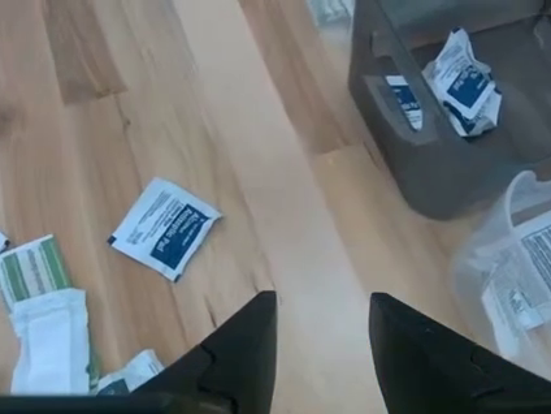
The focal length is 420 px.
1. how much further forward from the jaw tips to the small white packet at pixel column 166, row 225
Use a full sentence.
Along where the gripper points, the separation between its tips and the small white packet at pixel column 166, row 225 is 12.7 centimetres.
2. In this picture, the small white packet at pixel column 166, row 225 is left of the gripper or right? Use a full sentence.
To grasp the small white packet at pixel column 166, row 225, the jaws have to slide left.
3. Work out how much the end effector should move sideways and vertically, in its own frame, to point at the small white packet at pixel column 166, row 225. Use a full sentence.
It's 7.6 centimetres to the left and 2.2 centimetres down in the gripper's frame.
